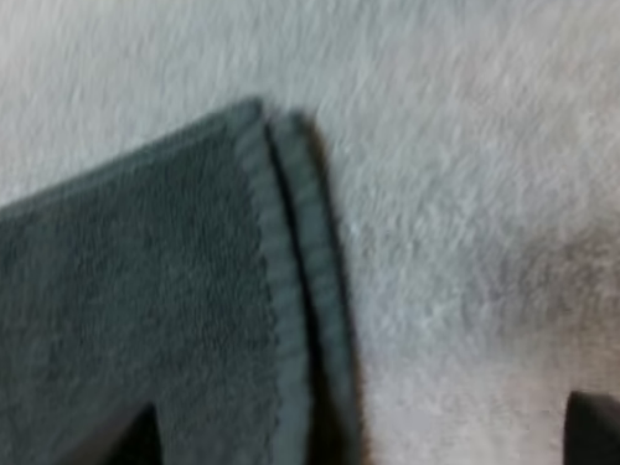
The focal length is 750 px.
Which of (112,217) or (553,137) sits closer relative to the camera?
(553,137)

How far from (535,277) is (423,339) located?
0.036 metres

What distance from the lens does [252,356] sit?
0.239 metres

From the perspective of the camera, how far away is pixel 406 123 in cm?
21.7

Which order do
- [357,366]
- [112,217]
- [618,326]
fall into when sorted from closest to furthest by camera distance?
1. [618,326]
2. [357,366]
3. [112,217]

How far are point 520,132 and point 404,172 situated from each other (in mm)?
34

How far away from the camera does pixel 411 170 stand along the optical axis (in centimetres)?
21.5

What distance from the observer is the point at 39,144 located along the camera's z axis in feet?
1.005

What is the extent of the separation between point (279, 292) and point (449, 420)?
65 mm

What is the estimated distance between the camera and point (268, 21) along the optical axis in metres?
0.248

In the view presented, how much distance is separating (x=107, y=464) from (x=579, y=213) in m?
0.137

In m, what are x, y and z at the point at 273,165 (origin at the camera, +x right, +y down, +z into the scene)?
(-0.012, -0.021, 0.239)

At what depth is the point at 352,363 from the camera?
221mm

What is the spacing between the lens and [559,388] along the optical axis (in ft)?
0.616

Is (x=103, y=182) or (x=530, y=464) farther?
(x=103, y=182)

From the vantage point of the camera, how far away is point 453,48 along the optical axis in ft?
0.693

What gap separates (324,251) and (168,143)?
0.254 feet

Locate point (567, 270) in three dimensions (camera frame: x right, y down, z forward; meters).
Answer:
(0.064, 0.010, 0.189)

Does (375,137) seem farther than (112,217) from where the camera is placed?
No

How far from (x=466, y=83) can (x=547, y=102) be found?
2.3cm

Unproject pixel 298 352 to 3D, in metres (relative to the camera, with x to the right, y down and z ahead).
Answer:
(-0.004, 0.037, 0.230)

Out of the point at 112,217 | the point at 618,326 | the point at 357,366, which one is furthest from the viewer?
the point at 112,217

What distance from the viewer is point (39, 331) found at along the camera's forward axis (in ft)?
0.969
